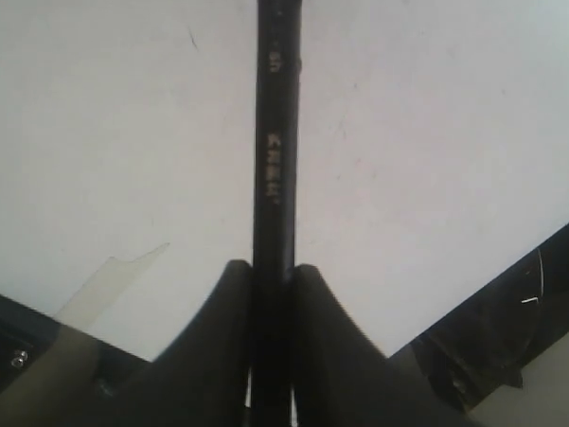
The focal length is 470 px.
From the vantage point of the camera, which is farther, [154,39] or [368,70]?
[368,70]

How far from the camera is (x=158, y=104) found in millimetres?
223

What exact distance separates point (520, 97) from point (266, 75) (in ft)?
0.694

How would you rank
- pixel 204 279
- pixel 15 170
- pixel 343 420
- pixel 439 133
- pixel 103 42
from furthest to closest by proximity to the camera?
pixel 204 279
pixel 439 133
pixel 15 170
pixel 103 42
pixel 343 420

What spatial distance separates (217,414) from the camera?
62 mm

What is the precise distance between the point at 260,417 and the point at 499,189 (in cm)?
24.5

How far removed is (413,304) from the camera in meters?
0.339

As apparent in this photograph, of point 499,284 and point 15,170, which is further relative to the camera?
point 499,284

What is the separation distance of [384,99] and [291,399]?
180mm

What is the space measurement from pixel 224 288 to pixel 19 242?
0.195 m

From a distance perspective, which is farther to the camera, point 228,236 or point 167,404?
point 228,236

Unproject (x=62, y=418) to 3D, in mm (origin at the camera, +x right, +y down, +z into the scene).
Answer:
(-152, 141, 325)

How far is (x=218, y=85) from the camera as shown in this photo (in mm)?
223

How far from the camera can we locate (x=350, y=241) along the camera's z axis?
29.5cm

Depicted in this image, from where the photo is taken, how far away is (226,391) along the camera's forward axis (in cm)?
7.0

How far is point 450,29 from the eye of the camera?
231 mm

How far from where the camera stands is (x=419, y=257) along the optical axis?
0.315 meters

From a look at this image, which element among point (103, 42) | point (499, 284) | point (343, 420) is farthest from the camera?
point (499, 284)

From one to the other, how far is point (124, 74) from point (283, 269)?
15.0 centimetres

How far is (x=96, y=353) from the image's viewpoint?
0.299 meters

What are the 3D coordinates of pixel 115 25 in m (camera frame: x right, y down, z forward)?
(-0.073, -0.081, 0.200)

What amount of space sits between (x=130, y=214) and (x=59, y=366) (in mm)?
120

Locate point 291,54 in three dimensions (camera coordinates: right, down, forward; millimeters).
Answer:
(1, -35, 101)
